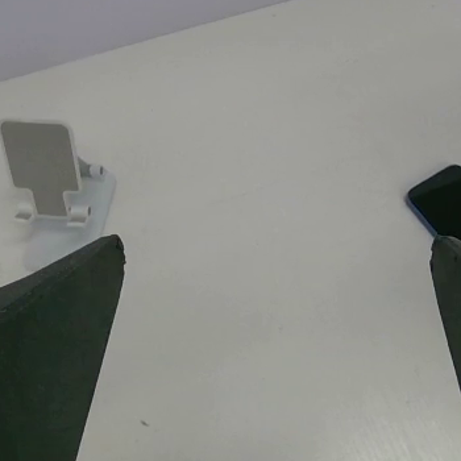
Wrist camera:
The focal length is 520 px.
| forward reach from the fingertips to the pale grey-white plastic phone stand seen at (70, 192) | 200 mm. |
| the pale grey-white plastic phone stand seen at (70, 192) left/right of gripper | Left. |
